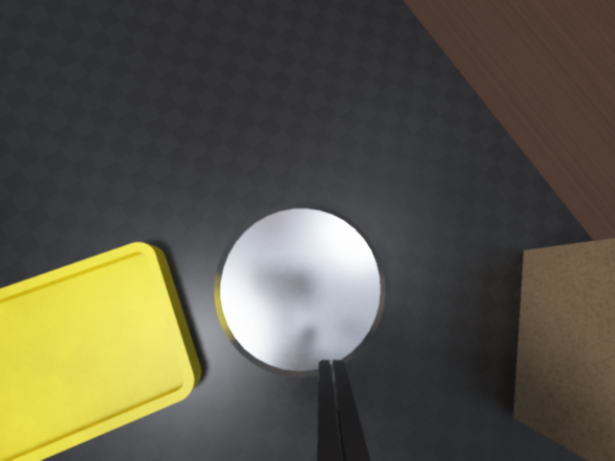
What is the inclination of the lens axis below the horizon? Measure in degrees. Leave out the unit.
79
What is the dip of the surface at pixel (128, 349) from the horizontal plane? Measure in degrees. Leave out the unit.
0
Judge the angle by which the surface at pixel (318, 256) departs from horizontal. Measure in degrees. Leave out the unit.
0
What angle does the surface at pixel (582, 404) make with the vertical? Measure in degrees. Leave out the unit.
0
